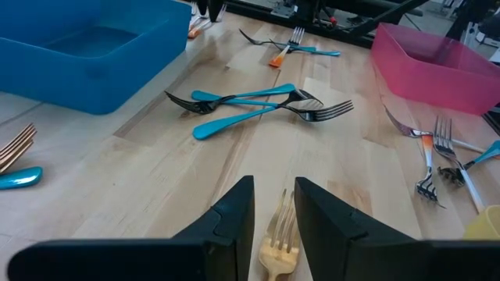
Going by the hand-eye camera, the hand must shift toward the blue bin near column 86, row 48 up.
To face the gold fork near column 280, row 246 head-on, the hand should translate 0.011 m right and 0.083 m down.
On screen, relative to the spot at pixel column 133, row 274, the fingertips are higher.
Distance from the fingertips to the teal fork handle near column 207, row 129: 0.179 m.
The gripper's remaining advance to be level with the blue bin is 0.312 m.
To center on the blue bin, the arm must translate left.
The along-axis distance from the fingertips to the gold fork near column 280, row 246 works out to 0.056 m.
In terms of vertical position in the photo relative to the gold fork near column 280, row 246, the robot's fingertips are further up.
